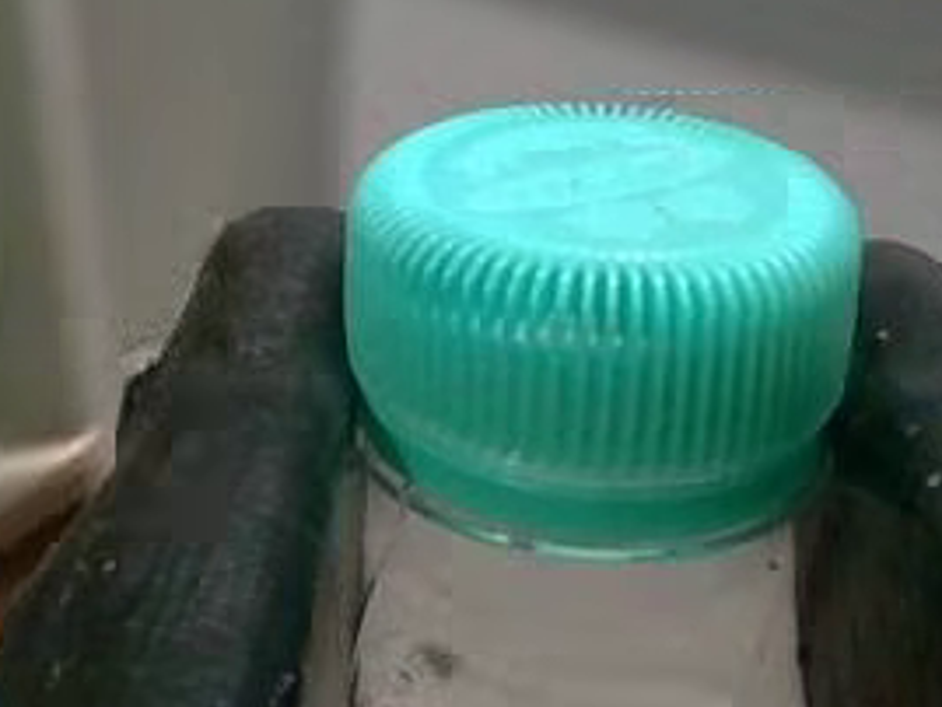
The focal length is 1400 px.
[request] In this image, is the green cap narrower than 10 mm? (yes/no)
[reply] No
